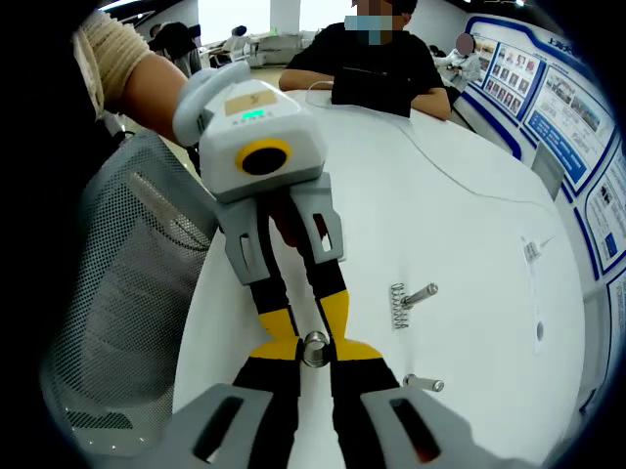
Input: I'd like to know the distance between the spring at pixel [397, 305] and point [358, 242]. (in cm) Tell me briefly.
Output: About 9.0 cm, straight-line.
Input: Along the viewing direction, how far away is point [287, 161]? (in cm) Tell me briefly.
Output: About 10.3 cm.
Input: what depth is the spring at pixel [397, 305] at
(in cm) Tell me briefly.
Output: That's 21.5 cm.
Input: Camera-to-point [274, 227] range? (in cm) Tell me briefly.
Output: The depth is 25.5 cm.
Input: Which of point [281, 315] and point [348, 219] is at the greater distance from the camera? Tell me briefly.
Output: That would be point [348, 219].
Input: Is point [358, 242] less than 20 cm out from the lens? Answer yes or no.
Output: no
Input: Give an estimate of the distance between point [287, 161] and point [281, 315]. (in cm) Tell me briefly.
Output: Around 9.5 cm.
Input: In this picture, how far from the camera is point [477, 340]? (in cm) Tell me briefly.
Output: Roughly 19.1 cm.
